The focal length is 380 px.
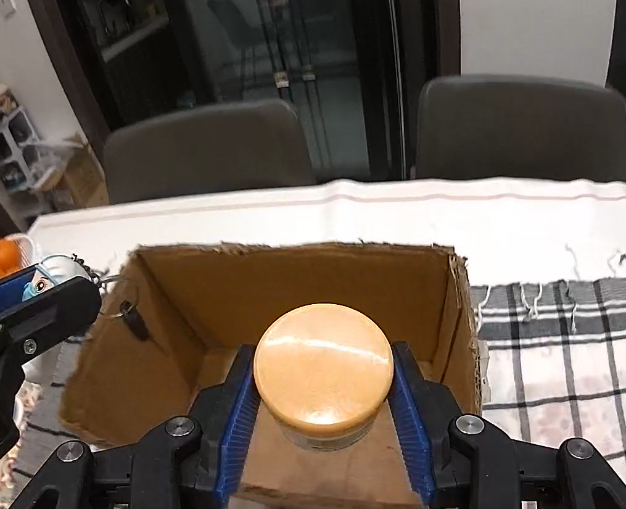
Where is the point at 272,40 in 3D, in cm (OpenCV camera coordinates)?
(-15.2, -78.7, 123.8)

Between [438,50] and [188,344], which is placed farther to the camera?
[438,50]

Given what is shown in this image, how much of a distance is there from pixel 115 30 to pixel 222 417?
2.93 metres

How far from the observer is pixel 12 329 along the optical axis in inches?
3.50

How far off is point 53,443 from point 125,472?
1.282 feet

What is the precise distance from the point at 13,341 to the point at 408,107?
4.999 feet

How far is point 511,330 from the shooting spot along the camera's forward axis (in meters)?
0.33

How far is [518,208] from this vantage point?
0.44 metres

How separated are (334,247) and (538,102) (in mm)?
460

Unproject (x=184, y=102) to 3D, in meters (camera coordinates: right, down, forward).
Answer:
(-0.811, -0.953, 2.164)

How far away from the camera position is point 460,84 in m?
0.48

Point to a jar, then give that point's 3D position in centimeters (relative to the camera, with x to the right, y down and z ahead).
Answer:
[322, 375], at (0.3, 3.3, 10.0)

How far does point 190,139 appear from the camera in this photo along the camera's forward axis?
21.91 inches

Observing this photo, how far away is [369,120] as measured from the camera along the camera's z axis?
56.99 inches

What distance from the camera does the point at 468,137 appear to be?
0.51 metres

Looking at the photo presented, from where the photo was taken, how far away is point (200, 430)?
7.7cm

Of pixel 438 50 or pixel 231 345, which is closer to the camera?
pixel 231 345

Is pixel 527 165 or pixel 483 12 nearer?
pixel 527 165
